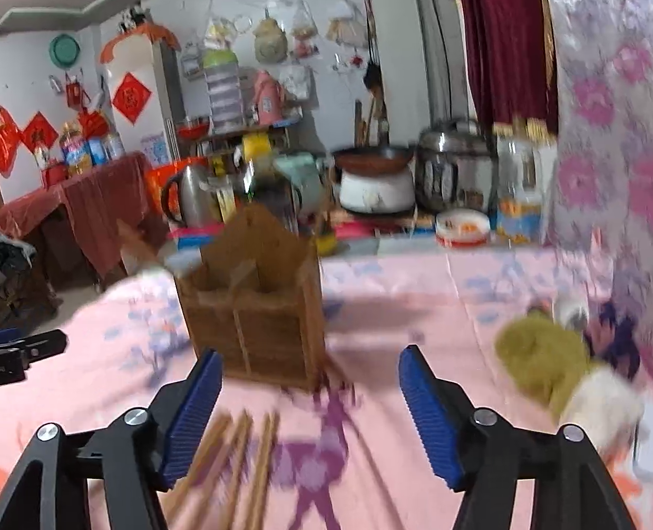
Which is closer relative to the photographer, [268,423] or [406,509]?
[406,509]

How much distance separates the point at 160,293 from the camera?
0.60 metres

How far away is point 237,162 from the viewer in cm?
199.9

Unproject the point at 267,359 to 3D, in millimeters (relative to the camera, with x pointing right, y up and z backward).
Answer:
(-62, -100, -330)

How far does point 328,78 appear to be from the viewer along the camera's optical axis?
2.12 metres

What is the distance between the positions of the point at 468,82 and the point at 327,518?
1156mm

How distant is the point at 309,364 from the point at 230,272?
5.56 inches

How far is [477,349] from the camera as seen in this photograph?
362mm

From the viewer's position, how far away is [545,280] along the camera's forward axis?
1.574 feet

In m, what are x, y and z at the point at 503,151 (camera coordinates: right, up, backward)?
(0.389, 0.247, -0.605)

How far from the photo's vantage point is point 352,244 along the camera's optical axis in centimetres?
78.4

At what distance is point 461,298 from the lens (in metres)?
0.47

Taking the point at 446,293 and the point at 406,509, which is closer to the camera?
the point at 406,509

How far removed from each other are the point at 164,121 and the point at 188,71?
0.51 meters

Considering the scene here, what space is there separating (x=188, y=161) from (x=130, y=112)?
2.711 ft

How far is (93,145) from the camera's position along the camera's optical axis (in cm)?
150.5

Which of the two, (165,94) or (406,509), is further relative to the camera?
(165,94)

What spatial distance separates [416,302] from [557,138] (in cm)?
46.0

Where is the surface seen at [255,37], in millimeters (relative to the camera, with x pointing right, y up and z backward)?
(-507, 1717, -1966)

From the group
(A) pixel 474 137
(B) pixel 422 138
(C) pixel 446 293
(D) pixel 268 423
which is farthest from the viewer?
(B) pixel 422 138

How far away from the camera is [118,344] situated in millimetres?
431

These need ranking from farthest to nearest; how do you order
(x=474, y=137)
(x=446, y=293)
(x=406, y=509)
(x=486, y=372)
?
(x=474, y=137), (x=446, y=293), (x=486, y=372), (x=406, y=509)

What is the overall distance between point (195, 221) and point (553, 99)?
1111 millimetres
